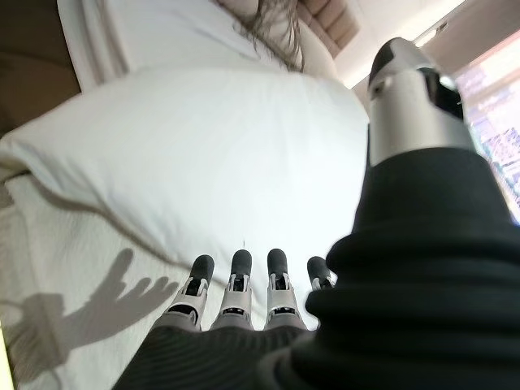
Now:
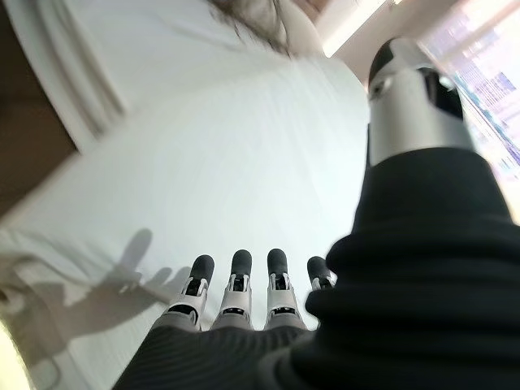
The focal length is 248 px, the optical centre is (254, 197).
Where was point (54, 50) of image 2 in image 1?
[82, 24]
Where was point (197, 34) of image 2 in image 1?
[214, 37]
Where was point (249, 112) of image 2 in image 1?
[239, 96]
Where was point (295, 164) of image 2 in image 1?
[272, 148]
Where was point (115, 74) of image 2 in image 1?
[127, 45]
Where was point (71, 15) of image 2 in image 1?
out of view
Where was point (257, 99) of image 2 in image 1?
[251, 89]
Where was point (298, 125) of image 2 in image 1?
[286, 120]
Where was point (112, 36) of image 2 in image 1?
[133, 18]
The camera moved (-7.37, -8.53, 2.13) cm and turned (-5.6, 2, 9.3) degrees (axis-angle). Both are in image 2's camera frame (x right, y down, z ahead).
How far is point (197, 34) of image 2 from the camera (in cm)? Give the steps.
Match in image 1: (214, 37)
Lens distortion: small
Without the rotation = (214, 37) rotated by (5.6, -2, -9.3) degrees = (172, 9)
Disparity in x = 172 − 197 = -25 px
Pixels from centre = 172 − 254 = -82 px
Depth = (focal length × move right − pixels from centre × move ahead) / disparity = (248 × (-7.37) − (-82) × 2.13) / (-25) = (-1827.76 − (-174.66)) / (-25) = -1653.1 / (-25) = 66.1 cm
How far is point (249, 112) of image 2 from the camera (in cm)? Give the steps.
Match in image 1: (239, 96)
Lens distortion: small
Without the rotation = (239, 96) rotated by (5.6, -2, -9.3) degrees = (210, 71)
Disparity in y = 71 − 112 = -41 px
Pixels from centre = 71 − 197 = -126 px
Depth = (focal length × move down − pixels from centre × move ahead) / disparity = (248 × (-8.53) − (-126) × 2.13) / (-41) = (-2115.44 − (-268.38)) / (-41) = -1847.06 / (-41) = 45.1 cm
